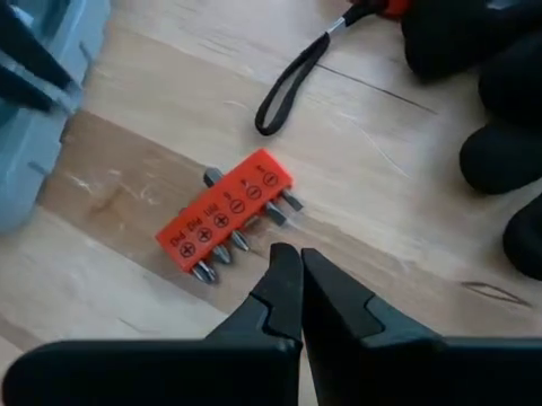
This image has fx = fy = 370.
(1) depth check: the surface at x=531, y=35 vs the surface at x=70, y=150, which is farther
Solution: The surface at x=70, y=150 is more distant.
(2) how far away is the orange bit holder at x=233, y=217 from the camera in this shot
Solution: Somewhere near 5.1 in.
(3) Give the depth of the surface at x=45, y=333 relative to the camera.
Solution: Approximately 5.2 in.
(4) depth of the surface at x=282, y=321
Solution: That's 2.5 in.
(5) How much distance separates the camera from the surface at x=374, y=137?
Solution: About 5.7 in from the camera.
(6) Guess how far the surface at x=122, y=297 is from the lens.
Solution: Close to 5.2 in.
